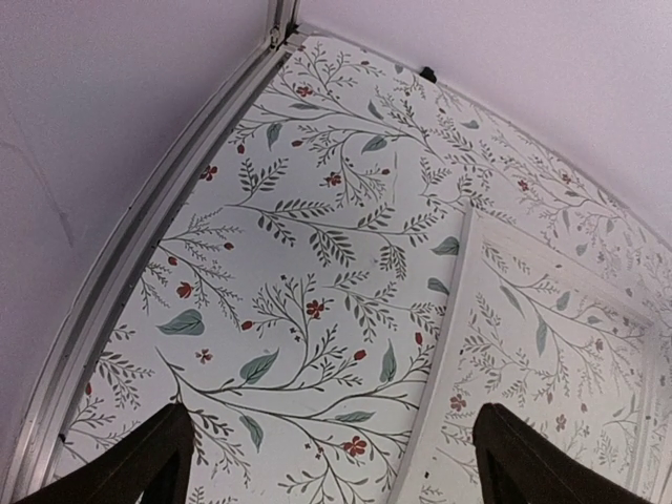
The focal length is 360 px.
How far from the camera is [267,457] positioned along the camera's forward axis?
0.703 feet

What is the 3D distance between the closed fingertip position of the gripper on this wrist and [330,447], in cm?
16.0

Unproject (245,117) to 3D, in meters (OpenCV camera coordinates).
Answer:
(-0.081, -0.120, 0.310)

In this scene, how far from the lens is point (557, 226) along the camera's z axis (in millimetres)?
353

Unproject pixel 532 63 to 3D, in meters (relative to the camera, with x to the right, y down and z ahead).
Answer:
(0.234, -0.214, 0.336)

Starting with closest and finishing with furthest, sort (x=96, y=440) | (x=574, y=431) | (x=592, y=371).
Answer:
(x=96, y=440) → (x=574, y=431) → (x=592, y=371)

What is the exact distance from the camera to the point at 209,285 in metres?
0.25

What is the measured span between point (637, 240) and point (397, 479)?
1.549ft

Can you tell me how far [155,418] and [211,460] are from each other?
0.541ft

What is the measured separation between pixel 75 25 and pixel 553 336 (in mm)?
450

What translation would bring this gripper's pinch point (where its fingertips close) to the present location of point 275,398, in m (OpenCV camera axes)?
(-0.040, 0.053, 0.137)

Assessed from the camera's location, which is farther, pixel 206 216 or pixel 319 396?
pixel 206 216

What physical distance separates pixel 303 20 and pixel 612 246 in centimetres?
50.0

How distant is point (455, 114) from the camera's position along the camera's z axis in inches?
14.77

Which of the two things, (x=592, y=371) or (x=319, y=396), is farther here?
(x=592, y=371)

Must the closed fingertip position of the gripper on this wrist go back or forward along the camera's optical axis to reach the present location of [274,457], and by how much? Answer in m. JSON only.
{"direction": "forward", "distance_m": 0.122}

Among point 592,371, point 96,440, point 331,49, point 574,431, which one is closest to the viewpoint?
point 96,440

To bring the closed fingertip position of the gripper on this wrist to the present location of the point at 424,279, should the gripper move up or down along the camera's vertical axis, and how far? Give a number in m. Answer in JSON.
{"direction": "up", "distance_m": 0.024}

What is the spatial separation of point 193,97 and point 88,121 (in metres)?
0.14

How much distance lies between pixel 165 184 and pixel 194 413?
0.20 meters

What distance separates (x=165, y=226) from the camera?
0.868 ft

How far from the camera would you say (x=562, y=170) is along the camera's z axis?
0.39 metres

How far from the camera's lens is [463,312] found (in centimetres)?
28.3

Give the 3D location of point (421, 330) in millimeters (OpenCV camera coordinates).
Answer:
(70, 66, 273)

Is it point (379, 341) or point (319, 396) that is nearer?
point (319, 396)

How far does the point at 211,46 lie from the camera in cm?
30.5

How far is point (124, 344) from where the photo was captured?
0.22m
